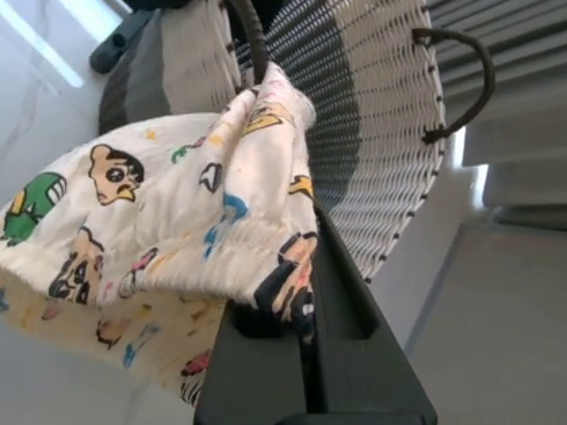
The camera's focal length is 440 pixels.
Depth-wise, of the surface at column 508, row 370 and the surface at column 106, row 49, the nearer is the surface at column 106, row 49.
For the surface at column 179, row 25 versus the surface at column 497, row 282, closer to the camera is the surface at column 179, row 25.
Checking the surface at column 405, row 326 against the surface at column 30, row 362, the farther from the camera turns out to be the surface at column 405, row 326.
